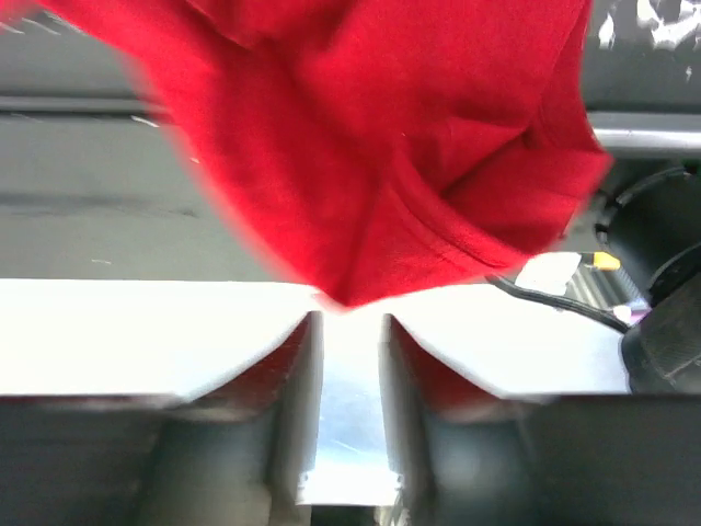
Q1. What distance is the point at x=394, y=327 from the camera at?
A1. The camera is 12.6 cm from the point at x=394, y=327.

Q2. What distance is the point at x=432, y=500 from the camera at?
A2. The camera is 6.4 cm from the point at x=432, y=500.

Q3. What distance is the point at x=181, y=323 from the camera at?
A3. The camera is 35.1 cm from the point at x=181, y=323.

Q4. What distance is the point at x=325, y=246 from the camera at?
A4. The camera is 23.6 cm from the point at x=325, y=246.

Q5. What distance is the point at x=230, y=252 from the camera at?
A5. The camera is 28.9 cm from the point at x=230, y=252.

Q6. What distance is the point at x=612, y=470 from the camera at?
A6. The camera is 3.0 cm from the point at x=612, y=470.

